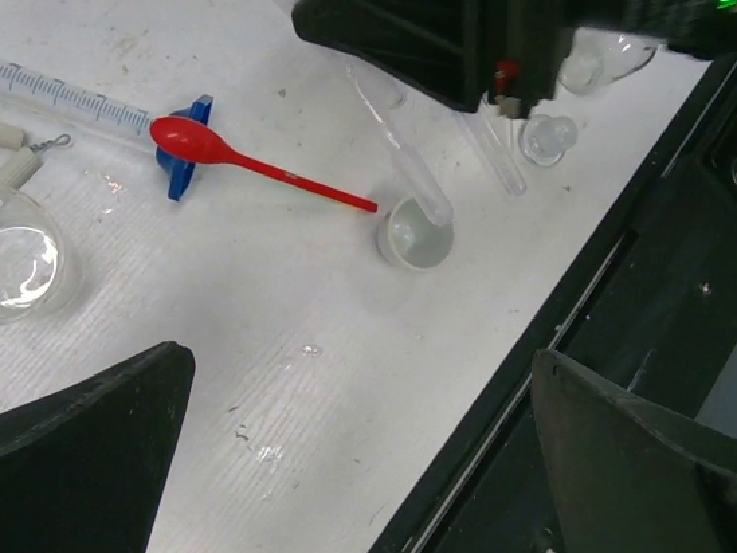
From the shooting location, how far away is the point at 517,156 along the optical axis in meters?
0.406

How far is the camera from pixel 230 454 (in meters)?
0.326

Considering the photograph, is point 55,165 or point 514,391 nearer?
point 55,165

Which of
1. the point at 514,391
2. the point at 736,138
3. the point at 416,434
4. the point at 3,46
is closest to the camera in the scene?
the point at 3,46

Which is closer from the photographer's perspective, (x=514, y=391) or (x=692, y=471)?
(x=692, y=471)

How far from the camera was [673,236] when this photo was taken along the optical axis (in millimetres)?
453

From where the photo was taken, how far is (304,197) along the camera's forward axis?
1.147ft

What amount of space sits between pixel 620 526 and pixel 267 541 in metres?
0.282

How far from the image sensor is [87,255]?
0.306 metres

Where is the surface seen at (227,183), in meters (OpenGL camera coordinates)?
(-0.080, 0.053, -0.334)

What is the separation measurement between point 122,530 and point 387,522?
27.5cm

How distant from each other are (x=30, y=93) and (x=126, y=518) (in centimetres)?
24.2

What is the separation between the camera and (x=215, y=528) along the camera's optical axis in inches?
12.63

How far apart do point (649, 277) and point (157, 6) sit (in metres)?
0.384

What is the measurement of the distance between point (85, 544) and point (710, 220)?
502 millimetres

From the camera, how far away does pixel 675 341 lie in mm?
447

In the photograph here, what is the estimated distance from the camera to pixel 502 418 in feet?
1.289

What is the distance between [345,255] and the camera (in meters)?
0.357

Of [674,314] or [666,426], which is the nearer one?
[666,426]

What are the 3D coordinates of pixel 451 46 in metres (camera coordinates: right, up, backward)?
(0.027, 0.075, -0.190)

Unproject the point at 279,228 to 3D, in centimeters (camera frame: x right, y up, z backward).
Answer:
(-5.2, 2.8, -34.3)

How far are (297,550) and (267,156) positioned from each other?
0.232 meters

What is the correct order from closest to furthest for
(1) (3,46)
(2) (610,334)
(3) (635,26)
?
1. (3) (635,26)
2. (1) (3,46)
3. (2) (610,334)
